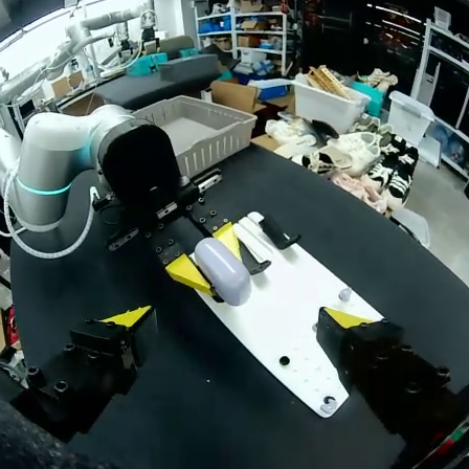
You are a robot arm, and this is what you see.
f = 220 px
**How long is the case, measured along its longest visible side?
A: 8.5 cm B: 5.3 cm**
B: 5.3 cm

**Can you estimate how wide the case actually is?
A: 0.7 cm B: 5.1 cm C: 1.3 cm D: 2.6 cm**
D: 2.6 cm

